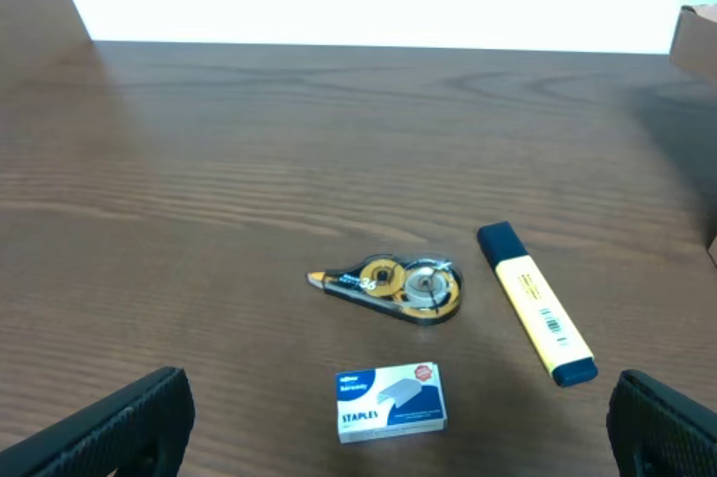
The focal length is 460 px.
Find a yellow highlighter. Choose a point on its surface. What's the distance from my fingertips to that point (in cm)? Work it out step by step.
Where the fingertips would meet: pixel (392, 395), depth ≈ 9.5 cm
Yellow highlighter: pixel (566, 354), depth ≈ 23.9 cm
Forward = object depth - fingertip depth = 23.9 - 9.5 = 14.4 cm
Right of the fingertips ≈ 9.0 cm
Down from the fingertips ≈ 3.0 cm
Distance = √(forward² + right² + down²) = √(14.4² + 9.0² + 3.0²) = 17.2 cm
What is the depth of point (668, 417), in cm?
7.5
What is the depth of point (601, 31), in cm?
53.7
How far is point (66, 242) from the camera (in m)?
0.33
